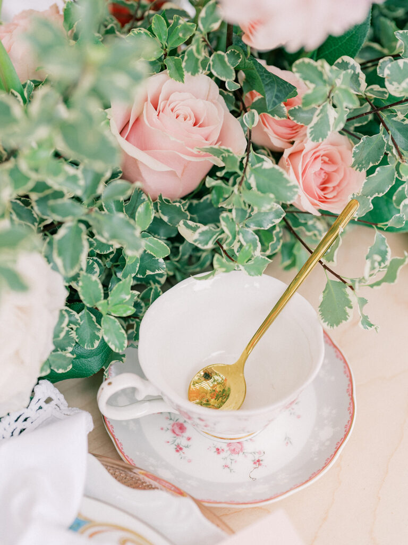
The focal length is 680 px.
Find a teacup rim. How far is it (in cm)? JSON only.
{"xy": [242, 412], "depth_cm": 31.9}
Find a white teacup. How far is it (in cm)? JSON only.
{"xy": [222, 339], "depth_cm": 39.7}
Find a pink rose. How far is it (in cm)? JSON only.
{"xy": [174, 133], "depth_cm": 33.7}
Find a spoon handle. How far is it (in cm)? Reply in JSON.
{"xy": [303, 272], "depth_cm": 36.1}
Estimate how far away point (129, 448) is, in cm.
36.8
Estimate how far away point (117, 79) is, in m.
0.233
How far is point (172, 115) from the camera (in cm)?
33.7
